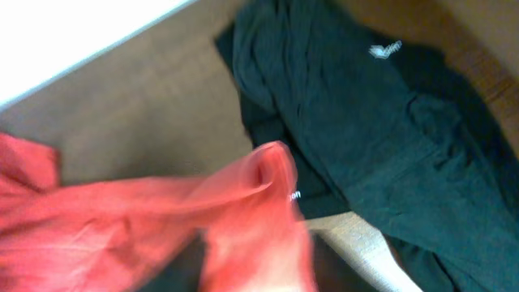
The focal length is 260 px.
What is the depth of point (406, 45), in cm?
38.6
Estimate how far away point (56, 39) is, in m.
0.394
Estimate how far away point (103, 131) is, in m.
0.410
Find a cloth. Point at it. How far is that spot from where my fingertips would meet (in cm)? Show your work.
Where the fingertips would meet: pixel (256, 242), depth ≈ 9.5 cm
Cloth: pixel (384, 122), depth ≈ 35.8 cm
Forward = object depth - fingertip depth = 35.8 - 9.5 = 26.3 cm
Right of the fingertips ≈ 17.5 cm
Down from the fingertips ≈ -6.7 cm
Total distance = √(forward² + right² + down²) = √(26.3² + 17.5² + (-6.7)²) = 32.3 cm
